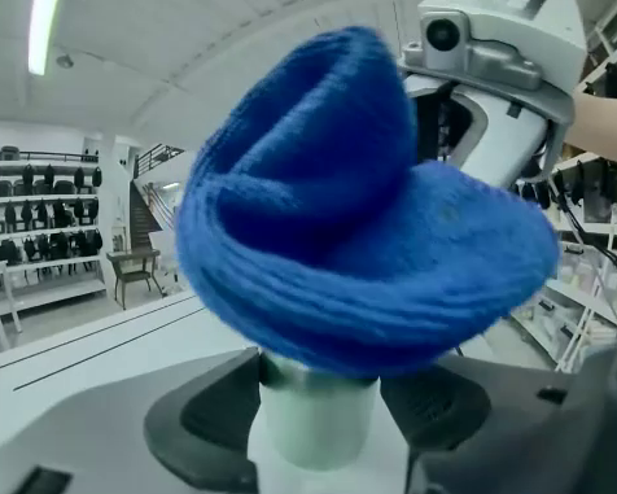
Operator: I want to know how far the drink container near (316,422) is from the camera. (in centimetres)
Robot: The distance between the lens and the drink container near (316,422) is 6.3 centimetres.
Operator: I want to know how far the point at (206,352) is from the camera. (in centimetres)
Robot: The distance between the lens and the point at (206,352) is 22.6 centimetres.
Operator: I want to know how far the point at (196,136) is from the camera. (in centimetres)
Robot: The distance between the lens and the point at (196,136) is 345.4 centimetres.
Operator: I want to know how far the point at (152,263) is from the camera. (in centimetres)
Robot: The distance between the lens and the point at (152,263) is 217.2 centimetres.
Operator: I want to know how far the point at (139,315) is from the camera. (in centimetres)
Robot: The distance between the lens and the point at (139,315) is 29.2 centimetres.
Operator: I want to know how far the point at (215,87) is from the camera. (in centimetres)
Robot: The distance between the lens and the point at (215,87) is 208.5 centimetres.
